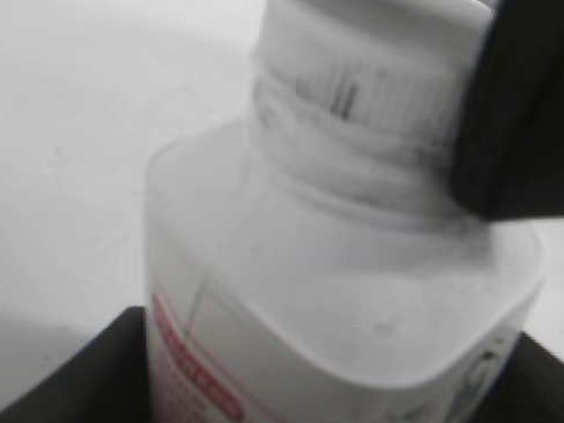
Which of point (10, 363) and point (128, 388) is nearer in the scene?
point (128, 388)

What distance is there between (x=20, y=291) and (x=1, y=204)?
0.041 metres

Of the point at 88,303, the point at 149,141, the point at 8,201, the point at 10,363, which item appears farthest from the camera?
the point at 149,141

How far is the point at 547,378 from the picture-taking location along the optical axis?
89mm

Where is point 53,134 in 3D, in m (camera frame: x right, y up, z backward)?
(-0.095, 0.032, -0.236)

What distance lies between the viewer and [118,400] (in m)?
0.101

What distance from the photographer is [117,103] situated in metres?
0.267

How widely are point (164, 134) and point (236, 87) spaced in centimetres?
6.9

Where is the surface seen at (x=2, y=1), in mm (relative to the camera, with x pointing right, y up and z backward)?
(-155, 117, -315)

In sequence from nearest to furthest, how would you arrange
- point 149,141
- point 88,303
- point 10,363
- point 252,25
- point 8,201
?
1. point 10,363
2. point 88,303
3. point 8,201
4. point 149,141
5. point 252,25

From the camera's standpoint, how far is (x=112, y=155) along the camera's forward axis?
237 mm

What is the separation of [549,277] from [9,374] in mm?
218

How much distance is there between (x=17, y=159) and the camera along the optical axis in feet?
0.719

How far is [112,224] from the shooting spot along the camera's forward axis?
0.207 m

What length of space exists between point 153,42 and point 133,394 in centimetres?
25.9

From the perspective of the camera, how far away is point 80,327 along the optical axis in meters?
0.171

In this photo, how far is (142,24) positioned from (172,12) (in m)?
0.035

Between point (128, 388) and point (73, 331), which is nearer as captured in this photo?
point (128, 388)

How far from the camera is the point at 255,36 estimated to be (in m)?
0.375

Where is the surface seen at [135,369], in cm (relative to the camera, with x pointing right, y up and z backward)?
(-2.8, -3.0, -10.9)

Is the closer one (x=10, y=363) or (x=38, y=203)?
(x=10, y=363)

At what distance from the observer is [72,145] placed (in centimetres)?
23.5

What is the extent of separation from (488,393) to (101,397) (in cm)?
6.8
